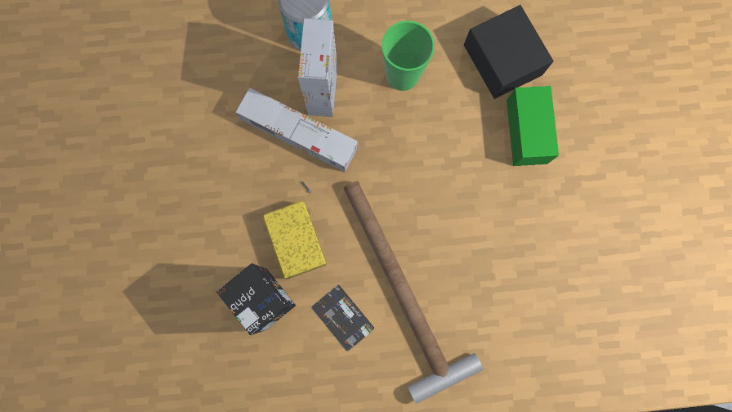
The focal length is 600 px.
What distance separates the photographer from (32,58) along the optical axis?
959 mm

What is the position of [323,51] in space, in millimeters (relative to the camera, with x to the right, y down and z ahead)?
(-56, -205, 793)

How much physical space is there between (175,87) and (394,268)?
451mm

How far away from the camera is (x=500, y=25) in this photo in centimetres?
91.3

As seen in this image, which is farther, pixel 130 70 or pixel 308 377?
pixel 130 70

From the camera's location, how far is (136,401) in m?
0.877

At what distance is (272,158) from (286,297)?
22.2 cm

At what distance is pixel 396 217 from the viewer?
92.4 centimetres

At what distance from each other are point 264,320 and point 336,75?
0.404 metres

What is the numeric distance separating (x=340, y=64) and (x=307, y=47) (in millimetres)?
173

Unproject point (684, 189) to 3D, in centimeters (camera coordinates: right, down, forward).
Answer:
(49.7, -2.6, 93.5)

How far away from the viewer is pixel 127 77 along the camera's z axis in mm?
956

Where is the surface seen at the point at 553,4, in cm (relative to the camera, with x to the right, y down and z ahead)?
(30.8, -33.1, 98.2)

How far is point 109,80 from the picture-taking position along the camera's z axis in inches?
37.58

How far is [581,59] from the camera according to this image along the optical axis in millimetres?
968

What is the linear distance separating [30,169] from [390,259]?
1.887 feet

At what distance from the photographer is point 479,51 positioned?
0.919 meters

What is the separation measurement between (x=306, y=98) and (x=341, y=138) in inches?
3.19

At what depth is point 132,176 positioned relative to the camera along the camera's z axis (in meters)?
0.930

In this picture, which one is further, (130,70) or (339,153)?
(130,70)
